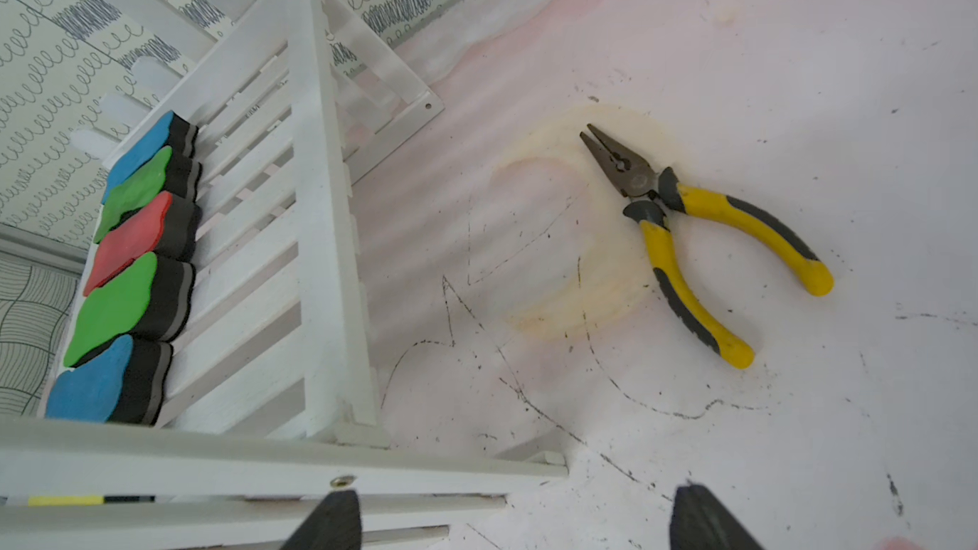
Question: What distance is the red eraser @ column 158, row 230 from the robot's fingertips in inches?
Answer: 9.5 inches

